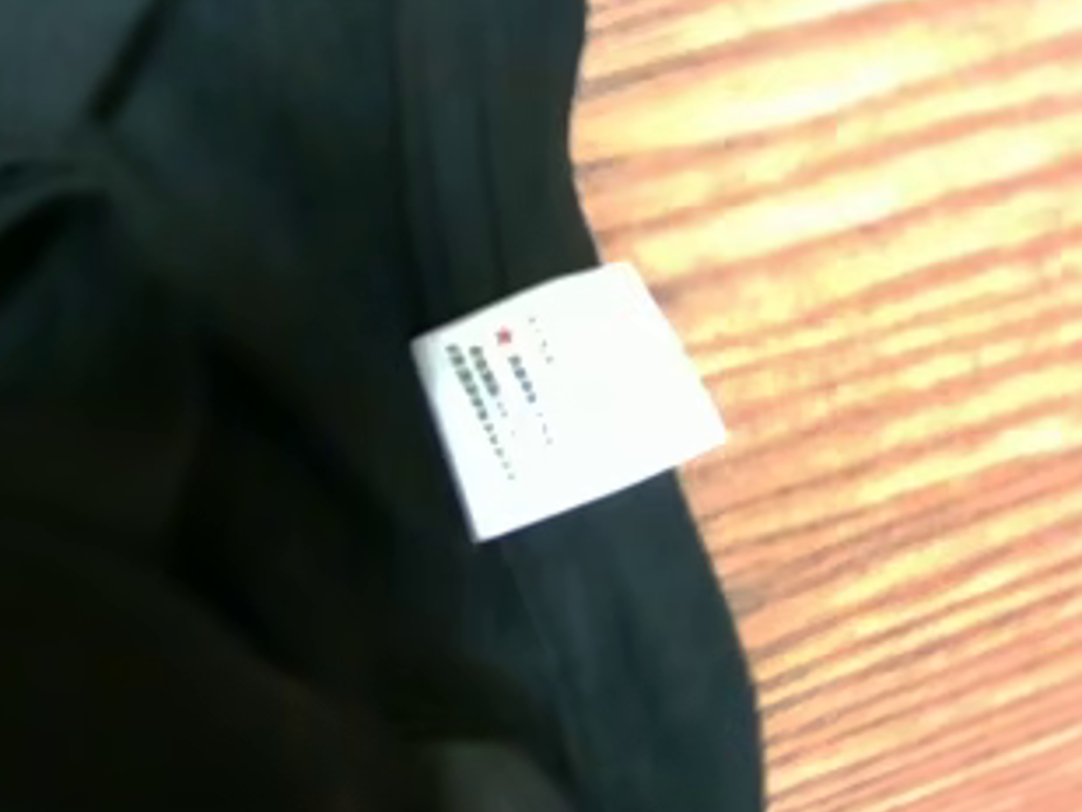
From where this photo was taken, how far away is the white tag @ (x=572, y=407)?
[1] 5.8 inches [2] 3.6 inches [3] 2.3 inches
1
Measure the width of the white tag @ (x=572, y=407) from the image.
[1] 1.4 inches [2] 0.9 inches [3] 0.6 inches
1
